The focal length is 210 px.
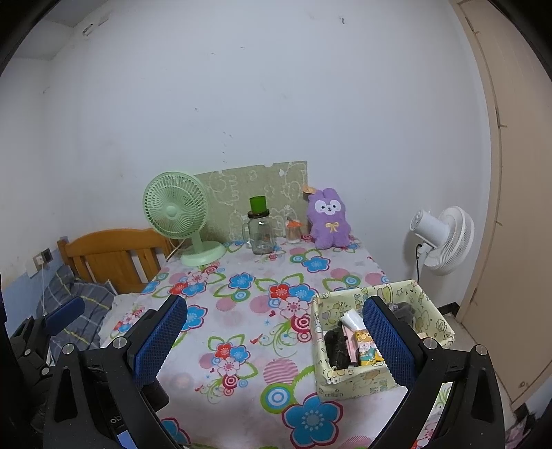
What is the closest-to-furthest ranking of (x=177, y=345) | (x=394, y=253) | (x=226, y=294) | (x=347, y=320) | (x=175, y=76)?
(x=347, y=320) < (x=177, y=345) < (x=226, y=294) < (x=175, y=76) < (x=394, y=253)

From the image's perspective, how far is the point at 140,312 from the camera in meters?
0.460

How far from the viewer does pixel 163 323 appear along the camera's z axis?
8.3cm

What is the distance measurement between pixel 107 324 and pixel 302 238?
80.0 cm

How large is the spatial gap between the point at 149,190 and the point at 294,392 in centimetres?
62.0

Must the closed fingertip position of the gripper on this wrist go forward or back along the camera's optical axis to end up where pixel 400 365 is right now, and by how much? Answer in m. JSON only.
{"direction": "back", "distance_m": 0.064}

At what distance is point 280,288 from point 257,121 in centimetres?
56.9

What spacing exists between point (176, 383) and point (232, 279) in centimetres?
34.5

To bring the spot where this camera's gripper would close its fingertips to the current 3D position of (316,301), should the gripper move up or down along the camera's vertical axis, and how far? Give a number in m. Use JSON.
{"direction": "down", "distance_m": 0.066}

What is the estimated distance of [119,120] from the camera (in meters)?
0.639

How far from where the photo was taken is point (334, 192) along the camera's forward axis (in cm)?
74.4

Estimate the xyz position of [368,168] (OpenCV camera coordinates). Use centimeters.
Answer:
(36.4, -26.5, 73.3)

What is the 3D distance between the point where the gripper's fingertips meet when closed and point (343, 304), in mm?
249

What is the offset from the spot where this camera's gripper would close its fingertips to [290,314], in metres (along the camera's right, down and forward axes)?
(0.033, 0.129, 0.305)

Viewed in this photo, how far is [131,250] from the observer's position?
85.9cm

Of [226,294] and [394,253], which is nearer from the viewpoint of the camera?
[226,294]

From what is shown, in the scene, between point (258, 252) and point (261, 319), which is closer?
point (261, 319)

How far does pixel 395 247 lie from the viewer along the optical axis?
0.856 meters

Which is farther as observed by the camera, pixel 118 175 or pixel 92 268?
pixel 92 268

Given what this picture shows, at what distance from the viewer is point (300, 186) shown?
0.770 meters

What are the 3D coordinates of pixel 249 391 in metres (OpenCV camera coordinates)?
(-0.039, 0.243, 0.271)

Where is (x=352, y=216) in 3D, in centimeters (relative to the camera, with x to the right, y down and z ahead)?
(30.9, -8.2, 80.8)

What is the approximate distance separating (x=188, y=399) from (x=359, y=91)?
1.005 m

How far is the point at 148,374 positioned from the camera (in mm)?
63

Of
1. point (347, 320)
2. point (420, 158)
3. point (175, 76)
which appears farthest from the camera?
point (420, 158)

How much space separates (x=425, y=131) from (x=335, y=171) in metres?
0.474

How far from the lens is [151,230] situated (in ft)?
2.608
